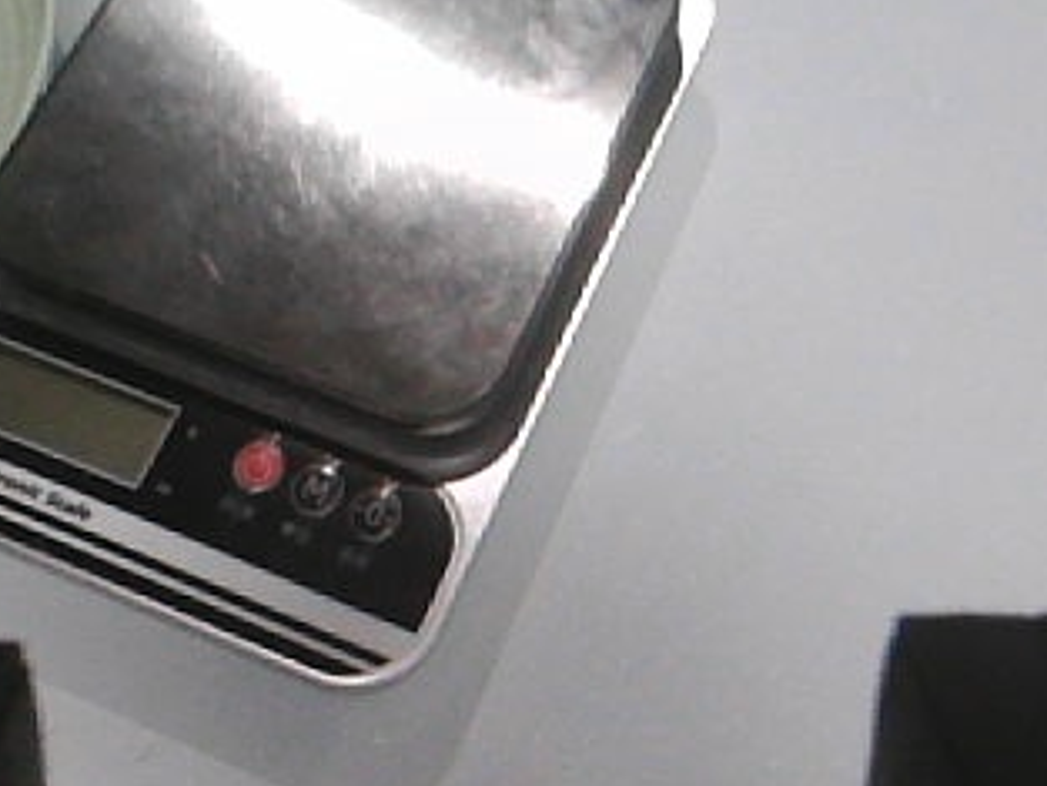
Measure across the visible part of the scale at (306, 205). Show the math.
Actual size ≈ 14.2 cm
Edge pixels: (31, 113), (563, 351)
Size in the image = √((563 - 31)² + (351 - 113)²) = 583 px
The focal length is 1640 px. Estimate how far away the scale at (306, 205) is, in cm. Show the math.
Depth = focal length · actual size / size in the image = 1640 · 14.2 / 583 = 39.9 cm
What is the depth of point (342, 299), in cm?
37.1
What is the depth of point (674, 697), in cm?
36.0
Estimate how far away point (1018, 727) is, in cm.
9.6
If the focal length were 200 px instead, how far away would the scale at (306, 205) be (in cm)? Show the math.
Depth = focal length · actual size / size in the image = 200 · 14.2 / 583 = 4.9 cm
